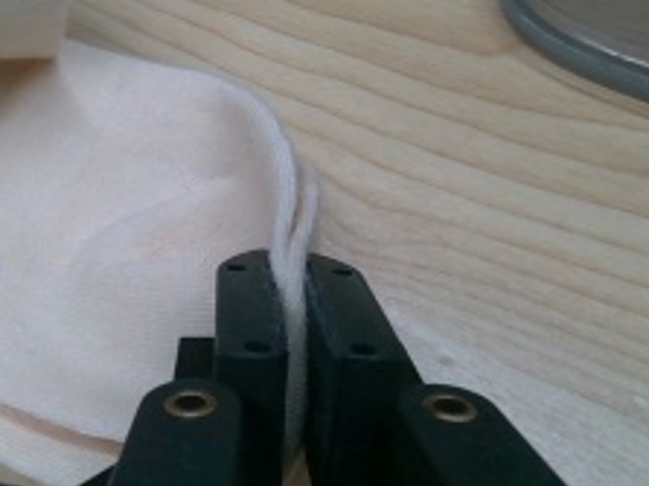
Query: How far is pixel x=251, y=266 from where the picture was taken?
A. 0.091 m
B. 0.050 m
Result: A
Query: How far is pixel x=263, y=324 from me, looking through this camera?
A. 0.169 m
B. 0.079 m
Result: B
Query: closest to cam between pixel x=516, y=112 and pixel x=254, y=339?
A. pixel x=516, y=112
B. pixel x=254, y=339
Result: B
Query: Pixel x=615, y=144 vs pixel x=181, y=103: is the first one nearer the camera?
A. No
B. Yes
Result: A
